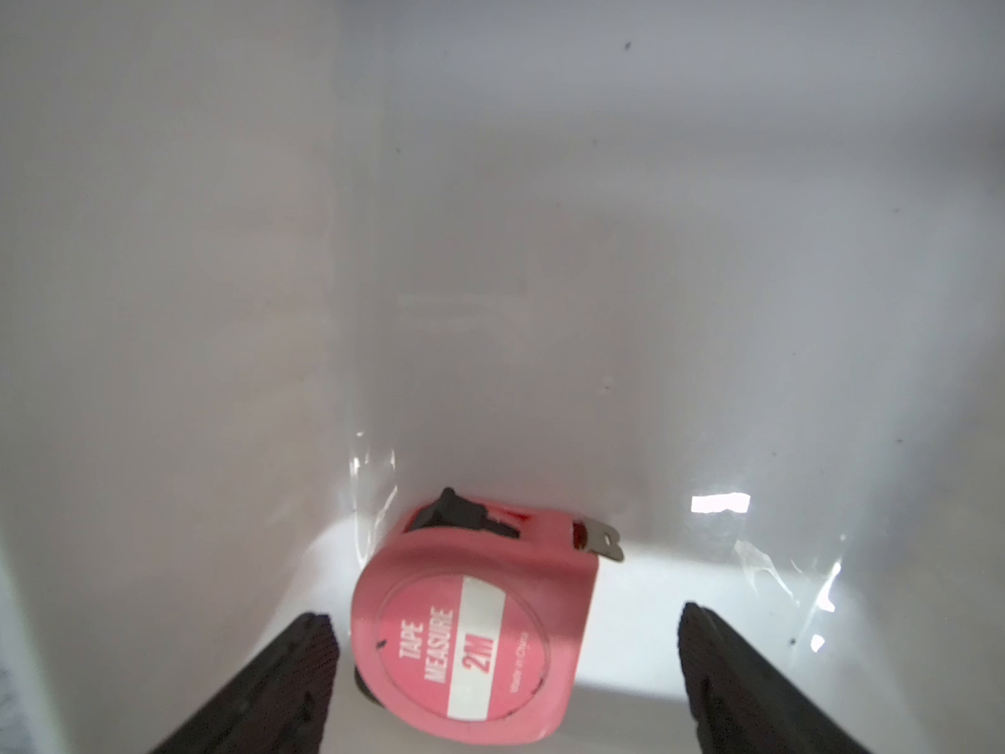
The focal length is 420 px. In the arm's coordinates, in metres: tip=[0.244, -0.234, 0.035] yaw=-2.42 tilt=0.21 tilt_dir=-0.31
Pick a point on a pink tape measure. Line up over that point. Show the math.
Pink tape measure: pixel (470, 606)
Spot straight below the gripper: (508, 632)
Offset right in the picture ≈ -0.009 m
Offset up in the picture ≈ 0.005 m
Picture right, in the arm's axes = (cos(yaw), sin(yaw)) = (cos(-2.42), sin(-2.42)) = (-0.751, -0.661)
Picture up, in the arm's axes = (-sin(yaw), cos(yaw)) = (0.661, -0.751)
Move = offset right × picture right + offset up × picture up = -0.009 × (-0.751, -0.661) + 0.005 × (0.661, -0.751) = (0.010, 0.002) m
Target = tip + move = (0.244, -0.234) + (0.010, 0.002) = (0.254, -0.232) m
Distance to move = √(0.010² + 0.002²) = 0.010 m
Lined up already (within 0.02 m)? 0.010 < 0.02, so yes
